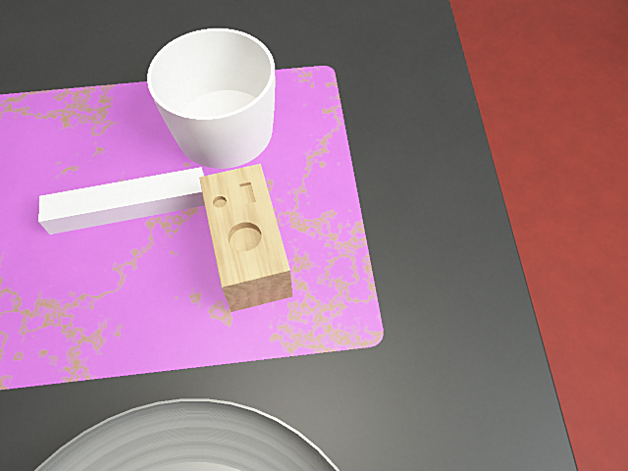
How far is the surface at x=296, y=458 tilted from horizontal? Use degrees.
30
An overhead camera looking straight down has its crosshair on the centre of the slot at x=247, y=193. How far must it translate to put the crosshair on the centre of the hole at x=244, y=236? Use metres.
0.04
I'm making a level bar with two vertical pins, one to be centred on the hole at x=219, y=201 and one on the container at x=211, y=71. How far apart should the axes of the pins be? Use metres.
0.11
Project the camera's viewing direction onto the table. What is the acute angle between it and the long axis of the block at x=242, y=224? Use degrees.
14
